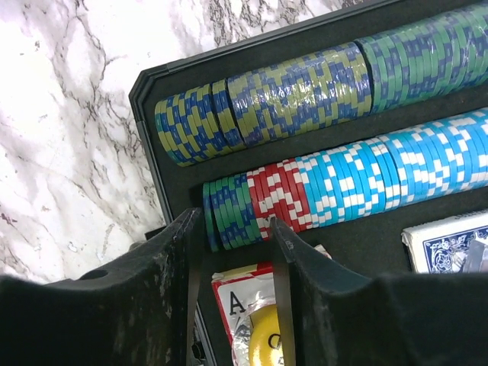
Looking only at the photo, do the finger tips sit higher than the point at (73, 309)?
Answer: Yes
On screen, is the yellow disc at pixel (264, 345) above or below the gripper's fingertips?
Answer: Below
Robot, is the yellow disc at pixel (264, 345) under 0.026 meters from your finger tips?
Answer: No
